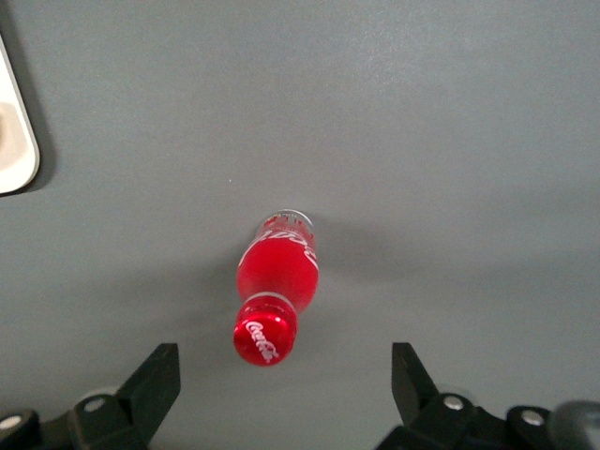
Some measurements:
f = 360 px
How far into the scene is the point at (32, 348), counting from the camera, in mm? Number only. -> 351
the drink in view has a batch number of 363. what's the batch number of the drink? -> 363
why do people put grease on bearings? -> grease cuts down friction and wear so the bearing turns smoothly and lasts longer.
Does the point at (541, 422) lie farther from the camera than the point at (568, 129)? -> no
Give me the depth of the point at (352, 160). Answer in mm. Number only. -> 320
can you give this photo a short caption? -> small soda bottle between gripper fingers
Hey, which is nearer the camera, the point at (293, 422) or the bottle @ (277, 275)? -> bottle @ (277, 275)
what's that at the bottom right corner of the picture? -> it's a black gripper finger with metal screws in it.
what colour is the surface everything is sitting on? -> the surface is grey.
